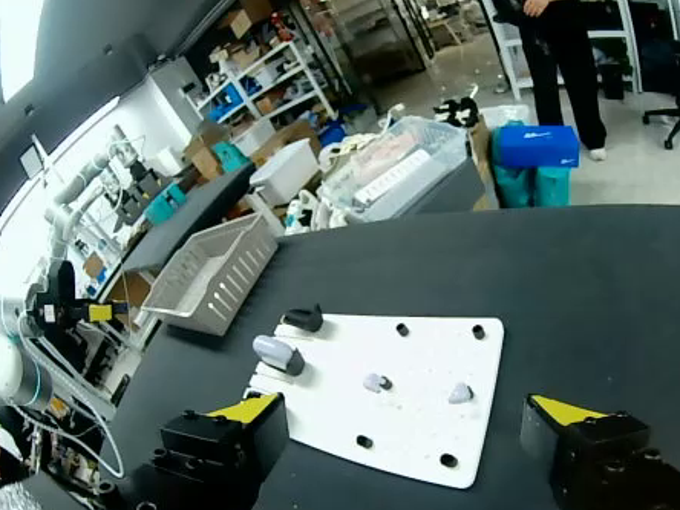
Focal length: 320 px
Query: What's the z-distance of the box seen at (215,299) from the camera? (in centimetres) Round it. Say it as you would aloud.
Result: fifty-two centimetres
Query: Which object lies further away from the lens, the spot at (536,137) or the board seen at (415,431)?
Result: the spot at (536,137)
Query: Tell me the distance from the viewpoint to the spot at (375,190). (in centimetres) Round it. Say it as you would aloud.
Result: eighty-four centimetres
Query: How far from the camera would you say the spot at (349,198) is? (in centimetres) Round it. Say it as you would aloud.
Result: ninety-four centimetres
Query: I want the one farther from the camera, the spot at (535,247) or the spot at (262,421).
Result: the spot at (535,247)
